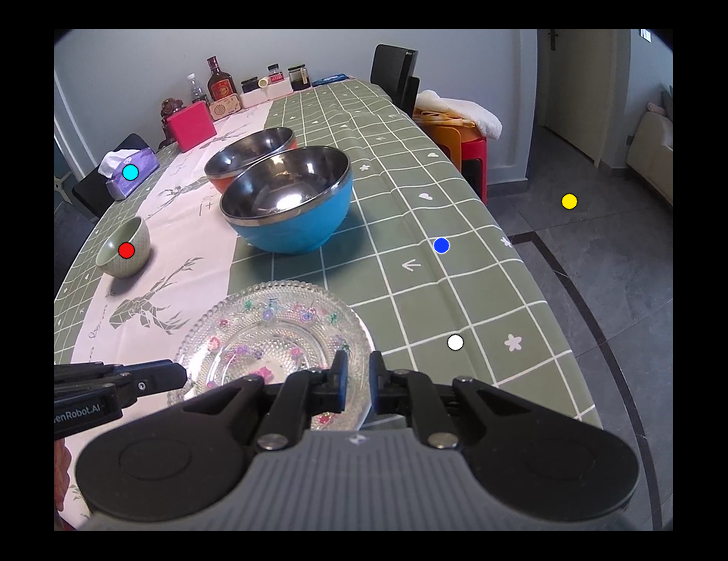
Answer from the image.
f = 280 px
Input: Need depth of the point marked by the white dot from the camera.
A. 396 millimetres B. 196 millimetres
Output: B.
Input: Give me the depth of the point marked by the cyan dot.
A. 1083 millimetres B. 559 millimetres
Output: B.
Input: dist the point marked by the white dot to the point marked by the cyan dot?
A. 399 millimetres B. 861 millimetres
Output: B.
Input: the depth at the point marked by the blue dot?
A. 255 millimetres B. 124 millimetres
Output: A.
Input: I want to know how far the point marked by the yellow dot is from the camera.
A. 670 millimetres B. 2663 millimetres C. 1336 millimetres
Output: C.
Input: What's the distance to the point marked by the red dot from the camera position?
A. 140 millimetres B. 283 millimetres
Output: B.
